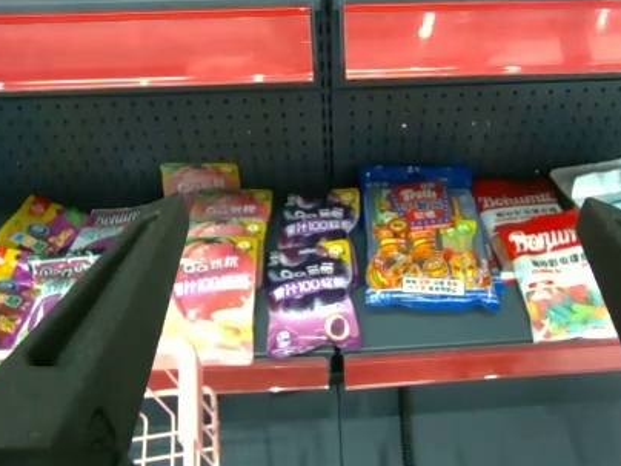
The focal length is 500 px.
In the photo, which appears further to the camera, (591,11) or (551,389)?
(551,389)

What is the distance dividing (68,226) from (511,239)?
61.2 centimetres

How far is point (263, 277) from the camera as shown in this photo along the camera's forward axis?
65.0 centimetres

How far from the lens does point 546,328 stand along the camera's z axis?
577 millimetres

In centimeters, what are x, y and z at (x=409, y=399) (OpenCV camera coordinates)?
(18.9, 31.4, 92.6)

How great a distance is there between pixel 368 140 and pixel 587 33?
17.57 inches

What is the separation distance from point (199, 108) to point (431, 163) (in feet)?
1.11

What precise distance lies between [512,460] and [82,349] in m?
0.96

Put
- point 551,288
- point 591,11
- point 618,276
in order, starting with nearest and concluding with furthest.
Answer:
point 618,276, point 591,11, point 551,288

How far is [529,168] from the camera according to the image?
29.60 inches

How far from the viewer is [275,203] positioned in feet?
2.43

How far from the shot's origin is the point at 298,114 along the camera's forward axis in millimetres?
675

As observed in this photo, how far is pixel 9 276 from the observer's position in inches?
26.69

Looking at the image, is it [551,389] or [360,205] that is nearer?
[360,205]

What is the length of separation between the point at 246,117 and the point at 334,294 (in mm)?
264

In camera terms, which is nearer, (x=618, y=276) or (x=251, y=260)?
(x=618, y=276)

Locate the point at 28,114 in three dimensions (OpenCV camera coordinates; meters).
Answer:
(-0.363, -0.153, 0.675)

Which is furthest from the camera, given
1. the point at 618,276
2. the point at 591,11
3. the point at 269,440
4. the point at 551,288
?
the point at 269,440

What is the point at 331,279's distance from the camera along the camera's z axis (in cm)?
63.2

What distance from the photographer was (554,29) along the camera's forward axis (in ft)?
0.88

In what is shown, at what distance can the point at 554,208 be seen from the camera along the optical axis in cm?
67.5

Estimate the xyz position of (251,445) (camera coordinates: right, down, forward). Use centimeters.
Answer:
(-10.2, 37.8, 89.2)

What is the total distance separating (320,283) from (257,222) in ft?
0.44
